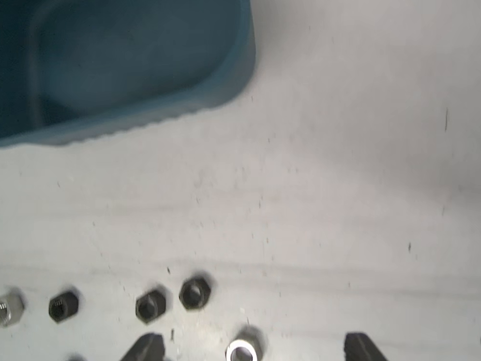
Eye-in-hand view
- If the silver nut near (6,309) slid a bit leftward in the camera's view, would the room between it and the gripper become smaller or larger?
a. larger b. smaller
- a
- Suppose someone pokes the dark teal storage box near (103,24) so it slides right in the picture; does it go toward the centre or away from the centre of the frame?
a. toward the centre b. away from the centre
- a
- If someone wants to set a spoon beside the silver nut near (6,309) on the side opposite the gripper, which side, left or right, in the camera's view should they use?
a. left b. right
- a
